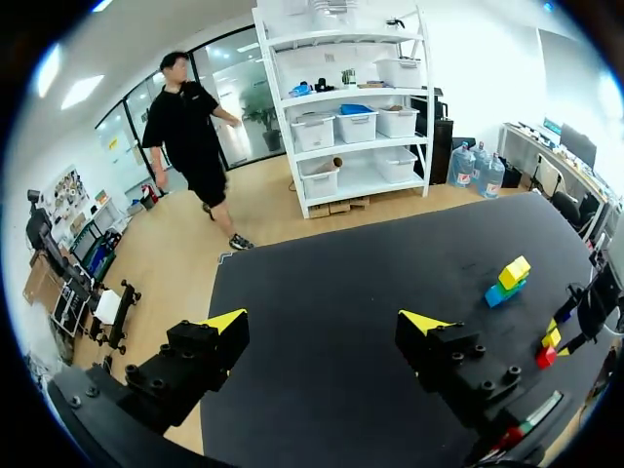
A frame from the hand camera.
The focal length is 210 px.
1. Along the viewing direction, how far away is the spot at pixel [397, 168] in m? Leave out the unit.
1.54
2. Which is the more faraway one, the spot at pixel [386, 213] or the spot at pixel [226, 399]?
spot at pixel [386, 213]
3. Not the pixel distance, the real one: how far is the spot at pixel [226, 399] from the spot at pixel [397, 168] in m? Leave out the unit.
1.74
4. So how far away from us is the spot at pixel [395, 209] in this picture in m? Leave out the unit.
1.65
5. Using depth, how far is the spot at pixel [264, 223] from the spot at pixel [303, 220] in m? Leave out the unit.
0.36
